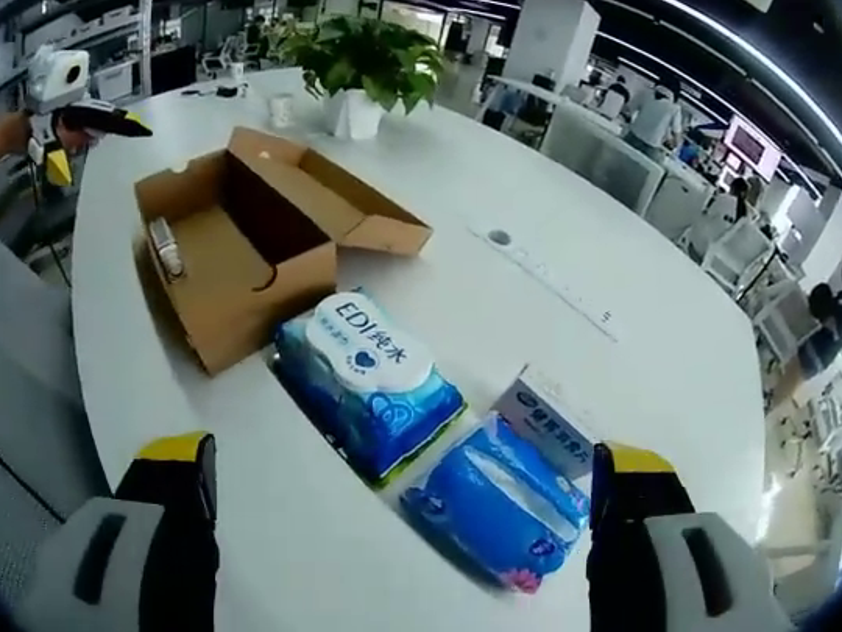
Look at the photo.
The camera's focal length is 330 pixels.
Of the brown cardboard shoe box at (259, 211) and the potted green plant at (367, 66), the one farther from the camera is the potted green plant.
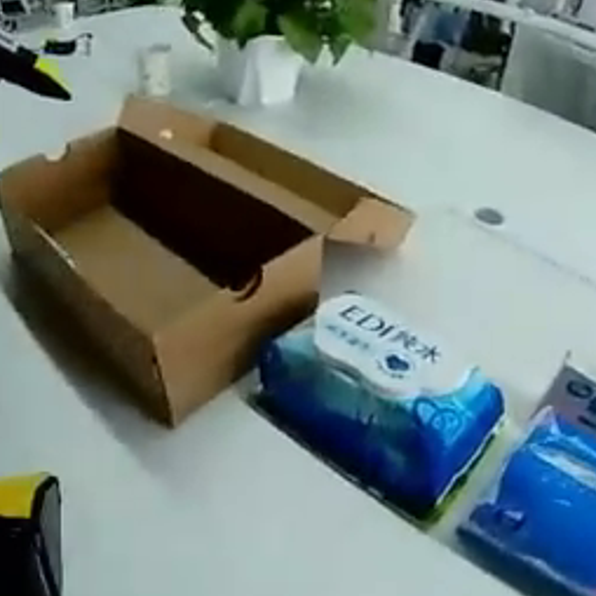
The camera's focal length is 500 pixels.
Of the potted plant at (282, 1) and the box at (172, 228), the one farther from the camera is the potted plant.
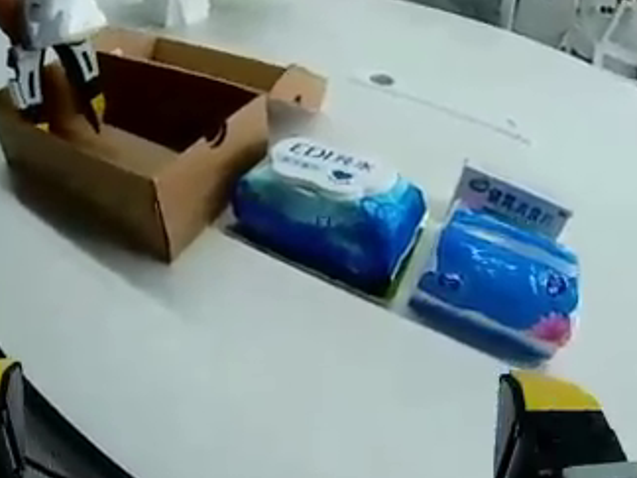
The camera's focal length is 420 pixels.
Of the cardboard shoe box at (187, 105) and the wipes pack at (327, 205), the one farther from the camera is the cardboard shoe box.
